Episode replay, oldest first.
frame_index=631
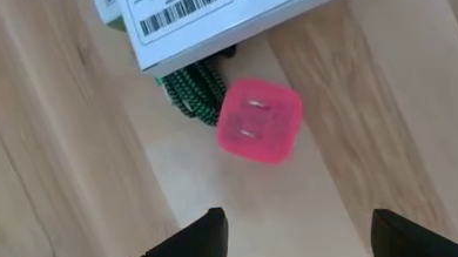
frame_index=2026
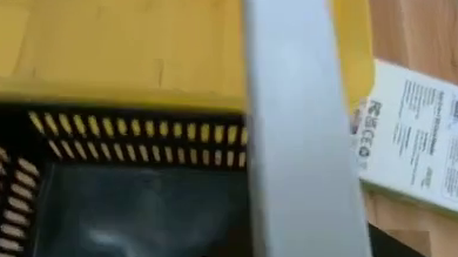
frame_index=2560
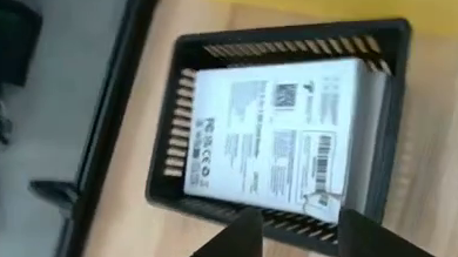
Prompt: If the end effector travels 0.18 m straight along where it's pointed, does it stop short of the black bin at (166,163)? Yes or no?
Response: No

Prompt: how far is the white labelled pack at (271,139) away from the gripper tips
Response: ~0.115 m

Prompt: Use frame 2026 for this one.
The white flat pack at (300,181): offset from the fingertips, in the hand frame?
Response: Left by 0.004 m, then up by 0.029 m, then back by 0.036 m

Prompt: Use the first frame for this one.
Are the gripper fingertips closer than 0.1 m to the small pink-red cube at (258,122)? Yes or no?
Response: Yes

